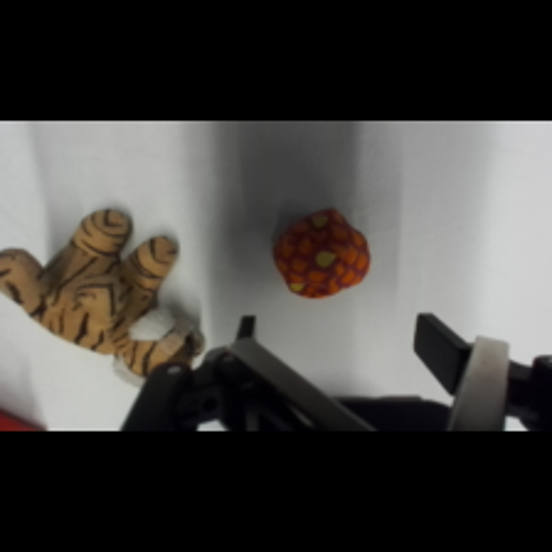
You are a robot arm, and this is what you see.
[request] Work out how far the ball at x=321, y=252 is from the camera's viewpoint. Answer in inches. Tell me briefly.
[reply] The camera sees the ball at x=321, y=252 at a depth of 7.5 inches.
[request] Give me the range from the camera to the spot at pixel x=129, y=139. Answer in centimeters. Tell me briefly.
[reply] The spot at pixel x=129, y=139 appears at a camera distance of 21.9 centimeters.
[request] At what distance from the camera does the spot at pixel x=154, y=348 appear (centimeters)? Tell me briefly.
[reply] The camera sees the spot at pixel x=154, y=348 at a depth of 19.7 centimeters.
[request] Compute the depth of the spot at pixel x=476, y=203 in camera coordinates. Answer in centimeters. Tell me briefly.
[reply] The spot at pixel x=476, y=203 has a depth from the camera of 24.7 centimeters.
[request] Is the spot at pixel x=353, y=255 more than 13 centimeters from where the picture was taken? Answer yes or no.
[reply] Yes.
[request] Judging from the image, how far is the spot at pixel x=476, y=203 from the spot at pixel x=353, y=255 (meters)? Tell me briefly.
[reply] Straight-line distance, the spot at pixel x=476, y=203 to the spot at pixel x=353, y=255: 0.137 meters.
